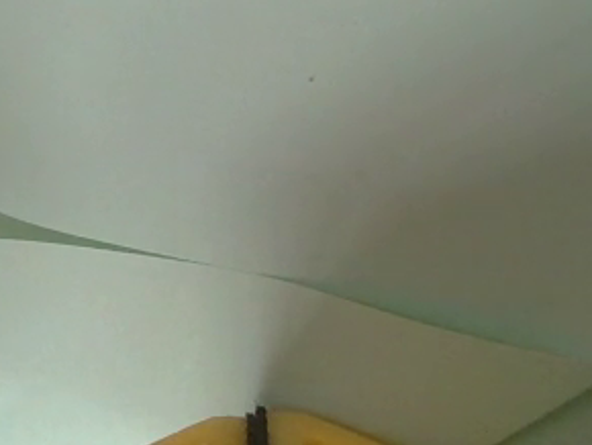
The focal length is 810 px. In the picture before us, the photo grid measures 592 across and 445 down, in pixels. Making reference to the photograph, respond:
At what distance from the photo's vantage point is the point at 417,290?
0.270 ft

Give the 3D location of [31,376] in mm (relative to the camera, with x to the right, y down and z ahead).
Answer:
(-40, 23, 121)

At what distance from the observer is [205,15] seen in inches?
3.55

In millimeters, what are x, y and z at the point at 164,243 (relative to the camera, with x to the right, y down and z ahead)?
(-17, 3, 101)

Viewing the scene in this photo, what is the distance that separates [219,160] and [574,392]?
0.044m

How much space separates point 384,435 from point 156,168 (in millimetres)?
41

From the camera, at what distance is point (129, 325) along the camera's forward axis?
0.107 m

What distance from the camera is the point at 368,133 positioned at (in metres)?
0.082

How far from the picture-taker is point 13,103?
11.3 cm

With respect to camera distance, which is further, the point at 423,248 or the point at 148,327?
the point at 148,327

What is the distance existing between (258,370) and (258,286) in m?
0.010

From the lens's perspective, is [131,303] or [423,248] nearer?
[423,248]

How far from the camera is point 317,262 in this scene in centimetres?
8.8

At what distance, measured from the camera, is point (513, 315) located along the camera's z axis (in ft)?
0.253

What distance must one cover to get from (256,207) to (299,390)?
0.021 meters

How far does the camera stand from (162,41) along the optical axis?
0.310 ft

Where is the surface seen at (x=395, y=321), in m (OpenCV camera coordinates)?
(0.010, 0.010, 0.084)

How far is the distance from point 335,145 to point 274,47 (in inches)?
0.50

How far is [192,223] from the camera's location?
97 mm

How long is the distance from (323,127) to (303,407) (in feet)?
0.105
